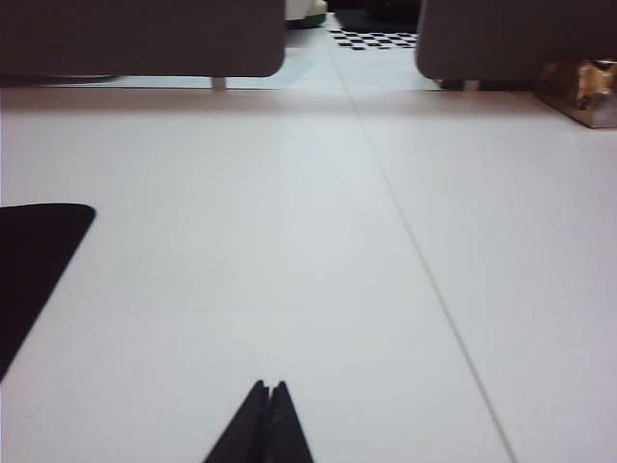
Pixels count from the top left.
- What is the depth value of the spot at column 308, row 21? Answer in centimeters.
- Looks like 107.6cm.
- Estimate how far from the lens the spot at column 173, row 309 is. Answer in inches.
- About 11.6in.
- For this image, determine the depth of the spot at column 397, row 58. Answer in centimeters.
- The spot at column 397, row 58 sits about 88.1cm away.
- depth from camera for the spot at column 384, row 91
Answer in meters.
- The spot at column 384, row 91 sits about 0.704m away.
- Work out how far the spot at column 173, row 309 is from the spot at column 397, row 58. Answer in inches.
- Around 29.7in, point to point.
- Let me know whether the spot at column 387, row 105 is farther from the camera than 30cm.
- Yes.
